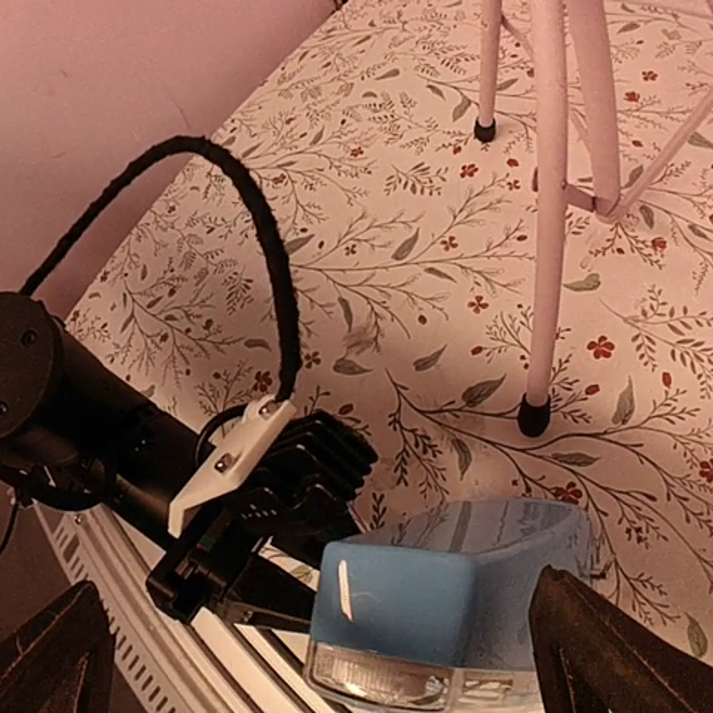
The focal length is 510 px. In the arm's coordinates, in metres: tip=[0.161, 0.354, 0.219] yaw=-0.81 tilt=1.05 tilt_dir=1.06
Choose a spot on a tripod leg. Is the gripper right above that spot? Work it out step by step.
Tripod leg: pixel (536, 296)
Going straight down, the gripper lands at: (493, 608)
Offset right in the image ≈ 0.060 m
Offset up in the image ≈ 0.134 m
Image right, in the arm's axes = (cos(yaw), sin(yaw)) = (cos(-0.81), sin(-0.81)) = (0.689, -0.724)
Image up, in the arm's axes = (-sin(yaw), cos(yaw)) = (0.724, 0.689)
Move = offset right × image right + offset up × image up = 0.060 × (0.689, -0.724) + 0.134 × (0.724, 0.689) = (0.138, 0.049) m
New position = tip + move = (0.161, 0.354) + (0.138, 0.049) = (0.299, 0.403) m
Distance to move = √(0.138² + 0.049²) = 0.146 m
Lined up (within 0.02 m)? 0.146 ≥ 0.02, so no
